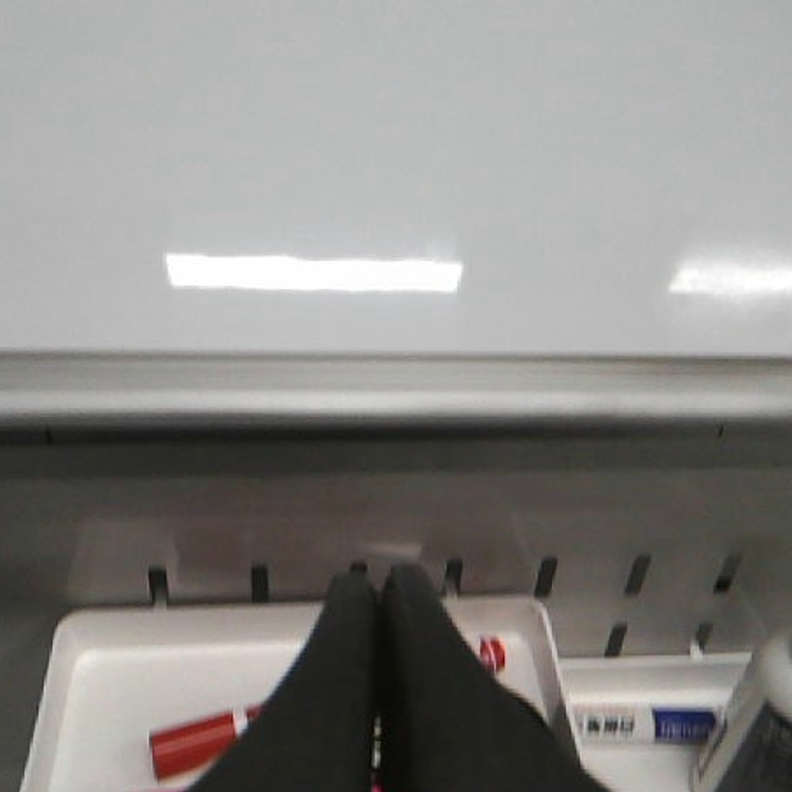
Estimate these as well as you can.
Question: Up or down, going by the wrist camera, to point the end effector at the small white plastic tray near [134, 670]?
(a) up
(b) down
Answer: b

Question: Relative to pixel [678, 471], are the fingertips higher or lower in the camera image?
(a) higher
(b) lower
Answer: b

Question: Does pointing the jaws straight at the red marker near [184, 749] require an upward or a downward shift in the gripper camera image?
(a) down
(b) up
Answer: a

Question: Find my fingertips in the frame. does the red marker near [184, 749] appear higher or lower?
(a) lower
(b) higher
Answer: a

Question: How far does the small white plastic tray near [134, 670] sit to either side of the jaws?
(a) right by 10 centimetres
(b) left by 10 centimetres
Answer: b

